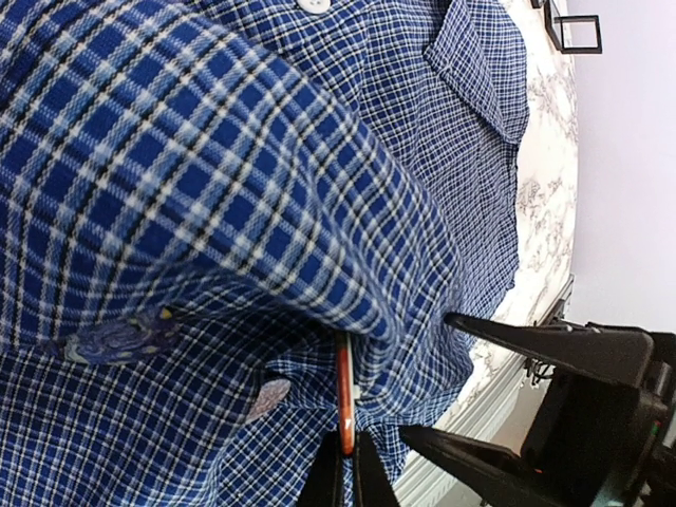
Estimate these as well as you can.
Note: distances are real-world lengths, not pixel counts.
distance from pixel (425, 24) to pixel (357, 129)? About 16 centimeters
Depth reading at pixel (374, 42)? About 15 centimeters
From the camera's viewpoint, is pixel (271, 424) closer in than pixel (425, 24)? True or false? True
